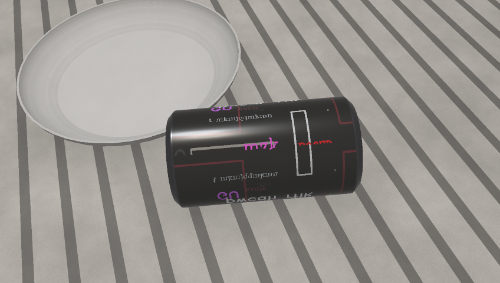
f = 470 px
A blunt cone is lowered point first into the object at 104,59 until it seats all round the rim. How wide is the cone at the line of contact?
186 millimeters
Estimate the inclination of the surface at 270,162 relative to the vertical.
40 deg
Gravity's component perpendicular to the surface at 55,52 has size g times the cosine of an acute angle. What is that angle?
39 deg
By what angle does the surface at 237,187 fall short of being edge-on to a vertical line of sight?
12 deg
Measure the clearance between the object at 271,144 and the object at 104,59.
5 millimeters
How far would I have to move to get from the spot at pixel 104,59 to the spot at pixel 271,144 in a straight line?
227 millimeters
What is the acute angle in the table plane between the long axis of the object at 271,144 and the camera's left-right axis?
4 deg
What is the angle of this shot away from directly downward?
40 deg
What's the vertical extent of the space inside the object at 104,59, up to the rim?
23 millimeters
